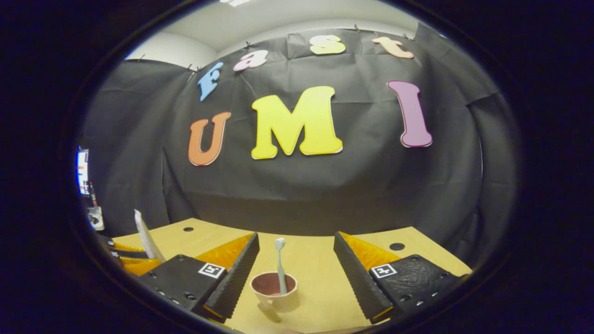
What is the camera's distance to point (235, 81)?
627 millimetres

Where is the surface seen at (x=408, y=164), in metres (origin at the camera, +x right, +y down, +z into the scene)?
(0.378, -0.025, 0.409)

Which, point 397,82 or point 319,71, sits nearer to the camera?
point 397,82

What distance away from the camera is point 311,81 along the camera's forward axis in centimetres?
52.0

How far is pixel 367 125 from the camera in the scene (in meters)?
0.449

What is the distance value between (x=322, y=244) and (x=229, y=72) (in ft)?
3.730

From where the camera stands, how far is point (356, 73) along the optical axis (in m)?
0.466

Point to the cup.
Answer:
(274, 291)

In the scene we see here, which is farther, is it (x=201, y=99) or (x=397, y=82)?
(x=201, y=99)

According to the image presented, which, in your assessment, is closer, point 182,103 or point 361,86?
point 361,86

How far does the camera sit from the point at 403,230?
436mm

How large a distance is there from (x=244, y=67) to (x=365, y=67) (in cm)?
65.8

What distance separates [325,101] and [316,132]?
5.91 inches

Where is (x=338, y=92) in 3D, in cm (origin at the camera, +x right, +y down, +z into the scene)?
(15.2, -34.7, 48.5)

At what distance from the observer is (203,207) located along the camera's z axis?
0.627 m

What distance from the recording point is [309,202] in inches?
20.27

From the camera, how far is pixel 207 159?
0.624 metres

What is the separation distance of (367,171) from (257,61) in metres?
0.873
